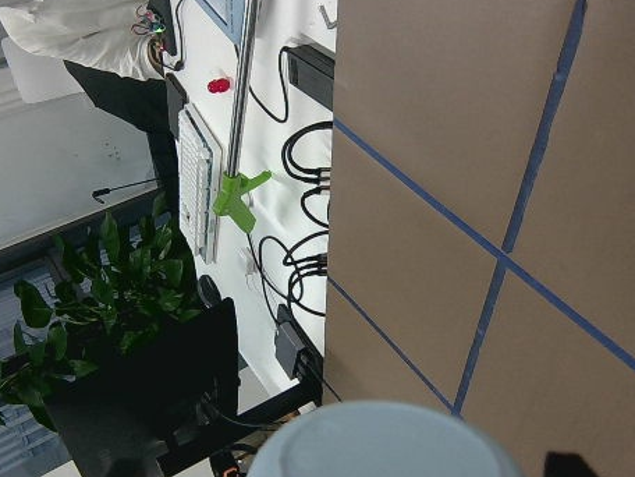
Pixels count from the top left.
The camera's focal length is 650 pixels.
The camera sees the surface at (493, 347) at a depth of 0.60 m.
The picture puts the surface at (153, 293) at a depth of 2.99 m.
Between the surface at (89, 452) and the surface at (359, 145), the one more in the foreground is the surface at (359, 145).
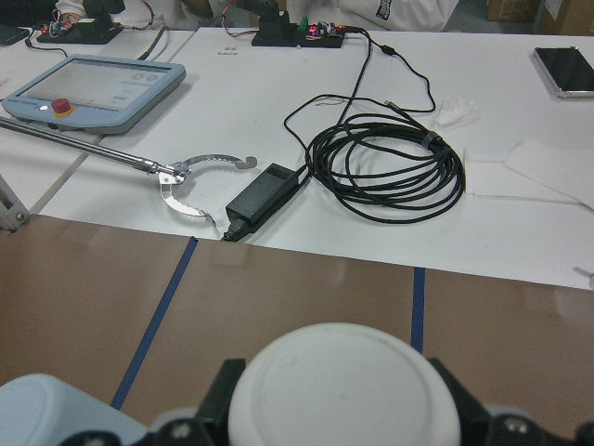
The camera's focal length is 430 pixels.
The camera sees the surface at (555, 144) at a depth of 0.64 m.
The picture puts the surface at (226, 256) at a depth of 0.45 m.
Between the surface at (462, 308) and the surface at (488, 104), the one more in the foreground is the surface at (462, 308).
